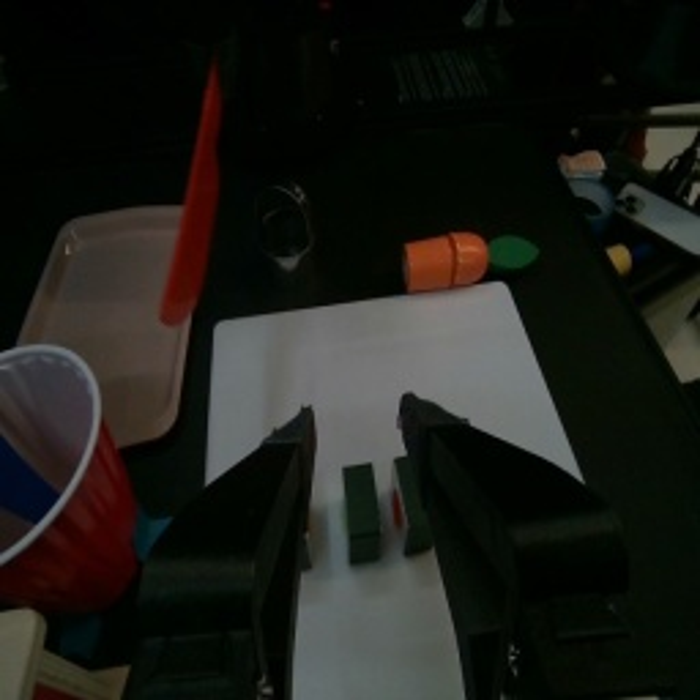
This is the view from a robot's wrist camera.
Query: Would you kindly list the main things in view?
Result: Gripper, white board, green blocks, red cup, tray, red knife-like object, orange toy carrot
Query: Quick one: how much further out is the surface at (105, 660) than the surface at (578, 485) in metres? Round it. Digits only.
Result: 0.16
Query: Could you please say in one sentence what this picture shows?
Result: A dark two-fingered gripper reaches over a white board on a black table, with small dark green blocks near its fingertips and several colorful items around it.
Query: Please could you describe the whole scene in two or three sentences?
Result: The view is dim and looks down past two dark gripper fingers at a white board on a black surface, where small dark green blocks sit near the fingertips. A red cup with a white inside and a pale tray are on the left, with a long red knife-like object above the tray's edge. An orange toy that looks like a carrot with a green top lies beyond the board, and assorted items are cluttered at the upper right.
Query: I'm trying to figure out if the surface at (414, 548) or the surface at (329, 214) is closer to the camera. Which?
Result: surface at (414, 548)
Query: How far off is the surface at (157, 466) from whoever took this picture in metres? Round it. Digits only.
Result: 0.31
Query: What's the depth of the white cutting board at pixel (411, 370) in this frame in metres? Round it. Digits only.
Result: 0.34
